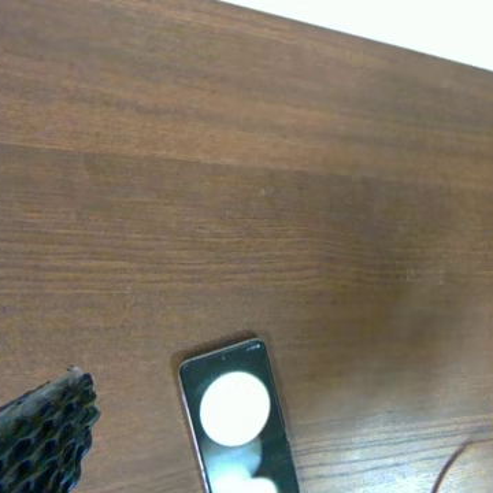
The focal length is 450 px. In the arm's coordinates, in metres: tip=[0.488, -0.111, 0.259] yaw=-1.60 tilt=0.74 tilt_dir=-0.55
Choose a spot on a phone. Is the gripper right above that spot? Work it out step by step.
Phone: pixel (228, 382)
Spot straight below the gripper: (159, 345)
Gap right in the image ≈ 0.054 m
Gap up in the image ≈ -0.028 m
Image right, in the arm's axes = (cos(yaw), sin(yaw)) = (cos(-1.60), sin(-1.60)) = (-0.029, -1.000)
Image up, in the arm's axes = (-sin(yaw), cos(yaw)) = (1.000, -0.029)
Move = gap right · image right + gap up · image up = 0.054 · (-0.029, -1.000) + (-0.028) · (1.000, -0.029) = (-0.030, -0.053) m
Target = tip + move = (0.488, -0.111) + (-0.030, -0.053) = (0.458, -0.164) m
Distance to move = √((-0.030)² + (-0.053)²) = 0.061 m
Lined up (within 0.02 m)? 0.061 ≥ 0.02, so no
